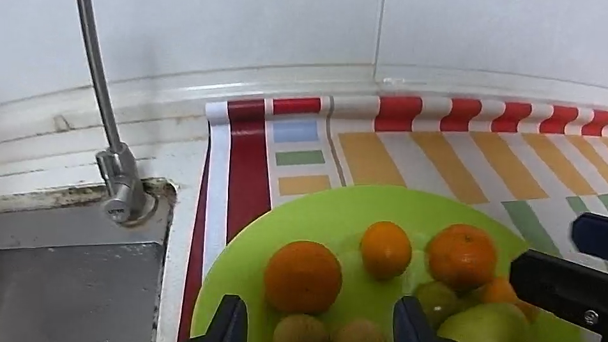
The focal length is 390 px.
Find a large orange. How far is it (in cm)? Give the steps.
Location: (302, 276)
Opposite edges: (264, 276), (341, 279)
Size in the image = sqrt((341 - 264)^2 + (279 - 276)^2) = 77 px
True size: about 4.0 cm
Depth = focal length * true size / size in the image = 390 * 4.0 / 77 = 20.3 cm
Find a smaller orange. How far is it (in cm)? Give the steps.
Location: (385, 250)
Opposite edges: (386, 222), (386, 280)
Size in the image = 280 - 222 = 58 px
True size: about 3.4 cm
Depth = focal length * true size / size in the image = 390 * 3.4 / 58 = 22.9 cm
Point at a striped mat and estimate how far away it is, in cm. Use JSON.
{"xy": [452, 161], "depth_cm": 34.1}
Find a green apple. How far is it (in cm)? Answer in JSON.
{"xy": [490, 337], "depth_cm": 15.6}
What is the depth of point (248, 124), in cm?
34.5
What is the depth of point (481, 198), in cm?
30.4
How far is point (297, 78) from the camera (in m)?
0.344
